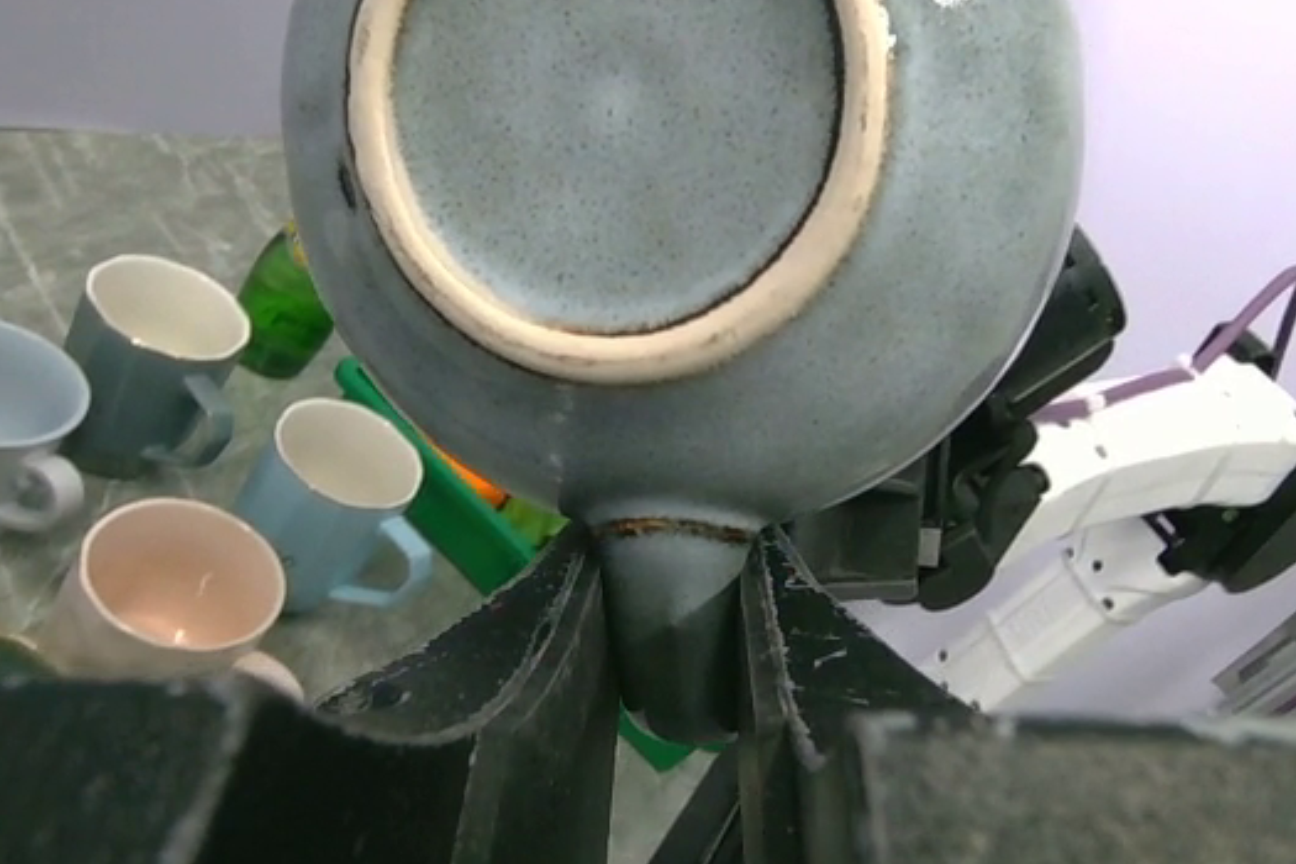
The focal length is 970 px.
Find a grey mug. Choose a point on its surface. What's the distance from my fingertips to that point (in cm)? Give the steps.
Where the fingertips would meet: pixel (686, 521), depth ≈ 14.9 cm
Grey mug: pixel (13, 393), depth ≈ 46.7 cm
Ahead = object depth - fingertip depth = 46.7 - 14.9 = 31.8 cm
Right of the fingertips ≈ -34.2 cm
Down from the fingertips ≈ -2.4 cm
Distance = √(ahead² + right² + down²) = √(31.8² + (-34.2)² + (-2.4)²) = 46.8 cm
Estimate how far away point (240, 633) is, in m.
0.46
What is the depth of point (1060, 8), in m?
0.10
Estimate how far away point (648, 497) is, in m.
0.11
